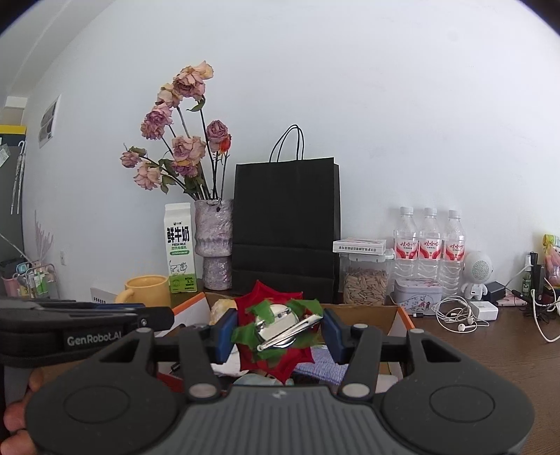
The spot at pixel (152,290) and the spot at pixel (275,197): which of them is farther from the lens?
the spot at pixel (275,197)
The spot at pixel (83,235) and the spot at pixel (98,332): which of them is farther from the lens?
the spot at pixel (83,235)
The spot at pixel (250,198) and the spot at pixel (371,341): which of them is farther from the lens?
the spot at pixel (250,198)
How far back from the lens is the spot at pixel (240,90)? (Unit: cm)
about 67 cm
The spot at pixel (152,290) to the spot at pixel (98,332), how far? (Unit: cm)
about 39 cm
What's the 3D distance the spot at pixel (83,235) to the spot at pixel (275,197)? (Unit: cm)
about 111 cm
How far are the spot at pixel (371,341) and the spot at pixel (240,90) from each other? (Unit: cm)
about 80 cm
